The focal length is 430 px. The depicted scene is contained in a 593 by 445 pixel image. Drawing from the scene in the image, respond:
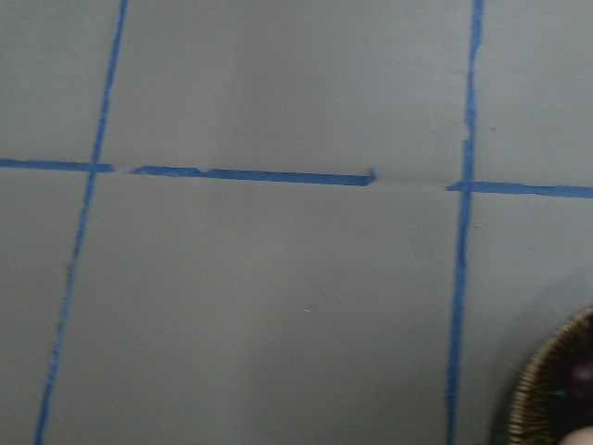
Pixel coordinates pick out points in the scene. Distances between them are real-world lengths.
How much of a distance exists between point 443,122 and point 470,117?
0.025m

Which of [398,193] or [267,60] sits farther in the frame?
[267,60]

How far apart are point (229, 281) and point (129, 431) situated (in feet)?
0.581

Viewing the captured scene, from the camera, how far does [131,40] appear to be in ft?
1.642

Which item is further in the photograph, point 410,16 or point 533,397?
point 410,16

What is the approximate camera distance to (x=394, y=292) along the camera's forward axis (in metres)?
0.400

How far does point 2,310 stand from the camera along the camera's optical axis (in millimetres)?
470

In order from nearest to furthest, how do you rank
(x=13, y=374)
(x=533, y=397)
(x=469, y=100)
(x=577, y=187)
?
(x=533, y=397) < (x=577, y=187) < (x=469, y=100) < (x=13, y=374)

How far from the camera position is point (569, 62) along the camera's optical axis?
40.6 centimetres

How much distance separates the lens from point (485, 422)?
1.205ft

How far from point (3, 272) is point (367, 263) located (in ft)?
1.320

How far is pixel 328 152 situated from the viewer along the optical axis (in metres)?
0.434

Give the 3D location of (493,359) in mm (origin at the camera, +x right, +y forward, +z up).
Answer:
(172, 375, -121)

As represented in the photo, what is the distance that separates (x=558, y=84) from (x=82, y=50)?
1.709ft

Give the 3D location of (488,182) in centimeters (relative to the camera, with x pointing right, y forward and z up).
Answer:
(17.9, 40.1, 3.6)

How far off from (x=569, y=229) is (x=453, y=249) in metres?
0.101

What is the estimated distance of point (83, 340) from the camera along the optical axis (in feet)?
1.466

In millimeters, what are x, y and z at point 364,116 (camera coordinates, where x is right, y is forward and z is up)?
(68, 434, 106)

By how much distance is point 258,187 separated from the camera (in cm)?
44.1

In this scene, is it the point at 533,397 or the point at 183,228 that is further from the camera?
the point at 183,228

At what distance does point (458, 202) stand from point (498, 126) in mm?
83

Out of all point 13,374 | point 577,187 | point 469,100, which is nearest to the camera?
point 577,187

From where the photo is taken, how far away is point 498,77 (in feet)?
1.366
